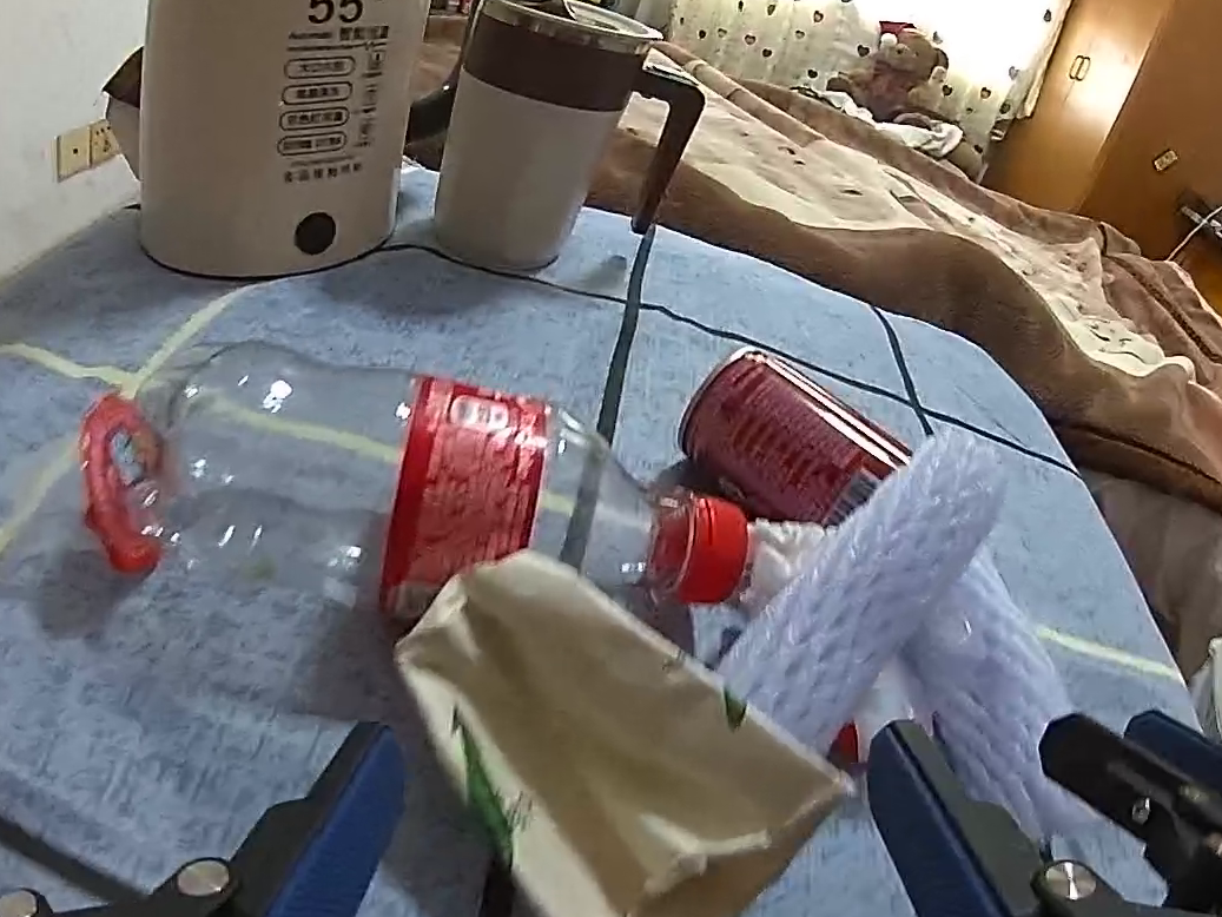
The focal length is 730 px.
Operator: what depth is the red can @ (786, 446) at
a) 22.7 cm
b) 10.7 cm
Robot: a
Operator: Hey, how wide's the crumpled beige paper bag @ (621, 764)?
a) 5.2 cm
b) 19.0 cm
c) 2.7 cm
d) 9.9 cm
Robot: a
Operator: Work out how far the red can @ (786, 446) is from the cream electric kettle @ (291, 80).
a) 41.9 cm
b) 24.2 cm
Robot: b
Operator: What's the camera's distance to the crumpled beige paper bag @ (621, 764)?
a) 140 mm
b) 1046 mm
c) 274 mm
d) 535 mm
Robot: a
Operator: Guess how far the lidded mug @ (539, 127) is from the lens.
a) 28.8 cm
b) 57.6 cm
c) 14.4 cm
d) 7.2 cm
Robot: a
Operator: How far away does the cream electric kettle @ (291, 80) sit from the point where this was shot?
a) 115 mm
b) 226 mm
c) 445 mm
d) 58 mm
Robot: b
